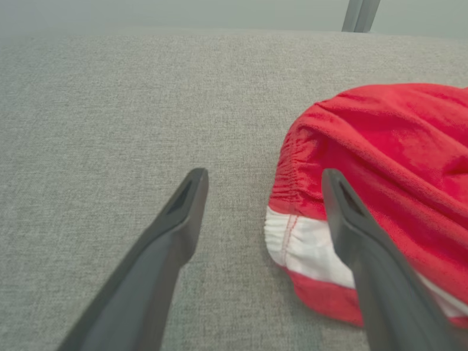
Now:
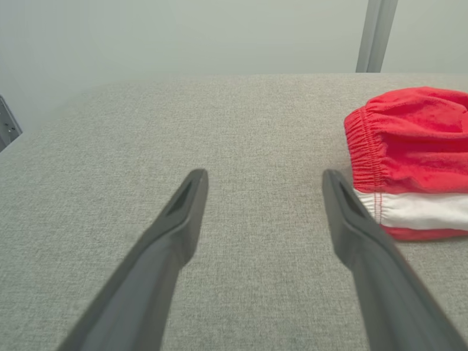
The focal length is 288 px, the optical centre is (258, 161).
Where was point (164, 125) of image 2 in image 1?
[63, 118]
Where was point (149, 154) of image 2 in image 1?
[26, 177]
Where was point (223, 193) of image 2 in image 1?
hidden
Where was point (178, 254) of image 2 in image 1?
on the gripper
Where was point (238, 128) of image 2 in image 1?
[179, 129]
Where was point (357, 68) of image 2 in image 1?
[345, 24]
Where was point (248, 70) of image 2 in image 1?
[213, 18]
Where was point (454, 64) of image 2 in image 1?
[453, 24]
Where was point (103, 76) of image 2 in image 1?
[22, 19]
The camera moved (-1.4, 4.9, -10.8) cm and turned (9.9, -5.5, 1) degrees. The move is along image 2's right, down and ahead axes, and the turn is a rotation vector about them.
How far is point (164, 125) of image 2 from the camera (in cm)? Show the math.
Match in image 1: (63, 118)
Lens distortion: too large to triangulate
Depth by eye ≈ 32.3 cm
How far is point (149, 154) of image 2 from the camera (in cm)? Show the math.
Match in image 1: (26, 177)
Lens distortion: too large to triangulate
Depth by eye ≈ 28.2 cm
